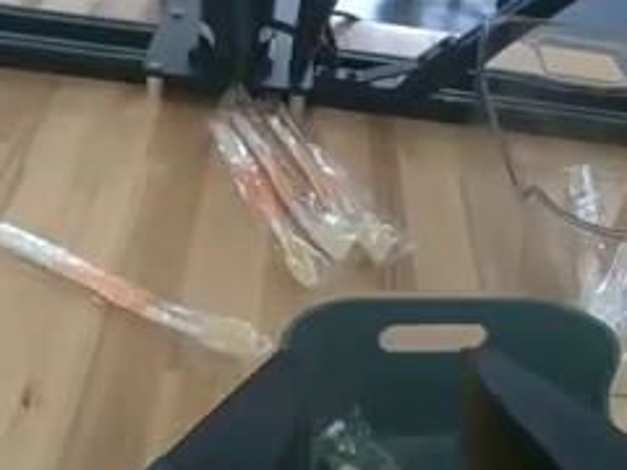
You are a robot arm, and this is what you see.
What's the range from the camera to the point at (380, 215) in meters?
0.543
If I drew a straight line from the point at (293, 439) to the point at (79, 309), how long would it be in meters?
0.378
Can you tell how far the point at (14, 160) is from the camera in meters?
0.541
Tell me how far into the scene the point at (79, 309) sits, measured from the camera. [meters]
0.438
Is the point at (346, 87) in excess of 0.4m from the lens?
Yes.
